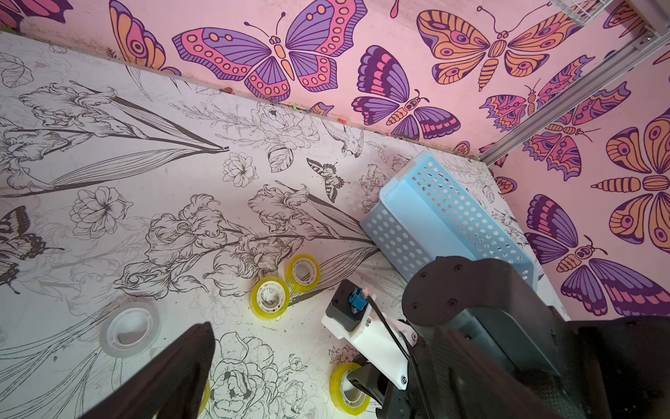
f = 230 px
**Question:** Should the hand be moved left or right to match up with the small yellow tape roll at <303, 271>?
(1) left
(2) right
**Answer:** (1) left

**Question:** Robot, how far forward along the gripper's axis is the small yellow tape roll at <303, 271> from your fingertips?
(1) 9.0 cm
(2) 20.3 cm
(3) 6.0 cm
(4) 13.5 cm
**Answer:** (2) 20.3 cm

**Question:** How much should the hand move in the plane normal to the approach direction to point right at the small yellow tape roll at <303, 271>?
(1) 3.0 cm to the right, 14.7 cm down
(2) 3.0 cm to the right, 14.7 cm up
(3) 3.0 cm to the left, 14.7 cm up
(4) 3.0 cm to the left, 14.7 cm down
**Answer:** (4) 3.0 cm to the left, 14.7 cm down

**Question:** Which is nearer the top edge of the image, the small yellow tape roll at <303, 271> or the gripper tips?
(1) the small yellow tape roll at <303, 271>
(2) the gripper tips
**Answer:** (1) the small yellow tape roll at <303, 271>

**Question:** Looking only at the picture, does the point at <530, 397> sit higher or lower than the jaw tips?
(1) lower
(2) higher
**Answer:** (1) lower

